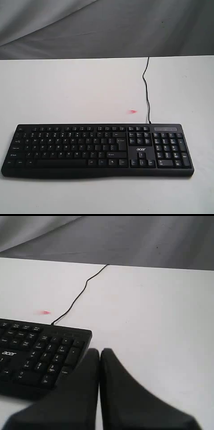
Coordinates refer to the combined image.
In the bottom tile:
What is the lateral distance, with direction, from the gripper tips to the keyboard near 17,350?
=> 126 mm to the left
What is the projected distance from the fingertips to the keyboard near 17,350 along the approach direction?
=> 211 mm
